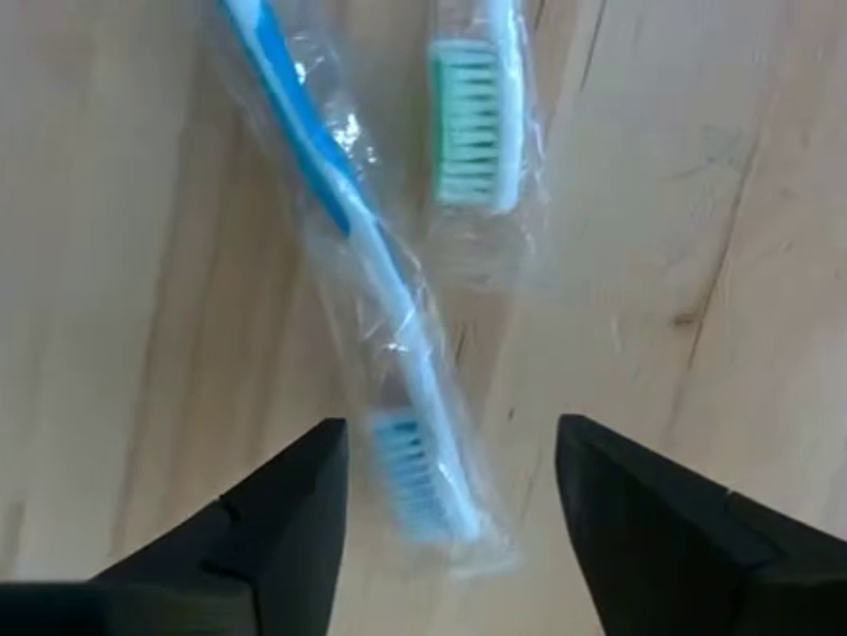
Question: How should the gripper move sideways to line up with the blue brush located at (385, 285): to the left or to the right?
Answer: left

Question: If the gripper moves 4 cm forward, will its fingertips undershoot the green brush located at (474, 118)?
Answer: No

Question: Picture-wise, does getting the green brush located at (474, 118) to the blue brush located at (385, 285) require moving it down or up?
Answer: down

